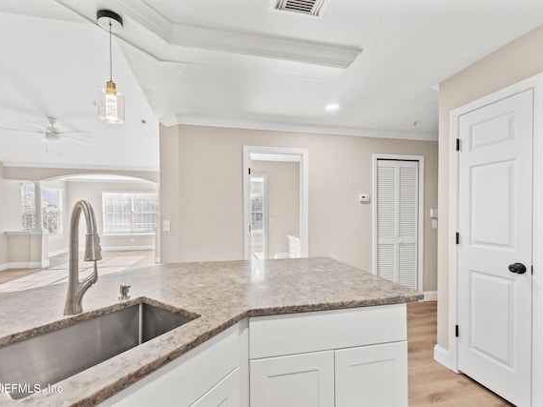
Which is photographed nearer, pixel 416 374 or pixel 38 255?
pixel 416 374

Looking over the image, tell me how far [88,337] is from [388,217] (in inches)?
147

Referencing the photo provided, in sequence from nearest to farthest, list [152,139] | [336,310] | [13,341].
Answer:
[13,341]
[336,310]
[152,139]

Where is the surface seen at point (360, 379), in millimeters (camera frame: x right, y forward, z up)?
(389, 1234, -777)

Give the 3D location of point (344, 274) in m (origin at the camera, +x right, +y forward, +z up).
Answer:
(0.42, 1.63, -0.42)

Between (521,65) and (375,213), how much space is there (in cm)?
228

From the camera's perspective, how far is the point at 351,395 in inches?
48.1

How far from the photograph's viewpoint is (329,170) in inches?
148

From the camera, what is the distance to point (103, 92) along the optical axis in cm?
157

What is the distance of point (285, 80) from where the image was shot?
7.74ft

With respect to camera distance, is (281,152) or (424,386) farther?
(281,152)

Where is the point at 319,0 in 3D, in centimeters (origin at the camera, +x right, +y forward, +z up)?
(25, 147, 107)

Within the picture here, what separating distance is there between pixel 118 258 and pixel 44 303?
7471mm

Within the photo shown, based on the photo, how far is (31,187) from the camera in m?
7.10

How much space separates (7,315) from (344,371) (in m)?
1.32

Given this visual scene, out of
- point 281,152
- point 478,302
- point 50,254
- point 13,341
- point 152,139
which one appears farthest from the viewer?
point 50,254

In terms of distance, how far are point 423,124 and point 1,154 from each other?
810 cm

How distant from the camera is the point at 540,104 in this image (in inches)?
66.9

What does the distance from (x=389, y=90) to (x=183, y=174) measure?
2.33 m

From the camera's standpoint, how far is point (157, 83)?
238cm

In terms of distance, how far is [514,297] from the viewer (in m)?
1.84

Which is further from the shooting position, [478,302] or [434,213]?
[434,213]

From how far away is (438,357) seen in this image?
242cm
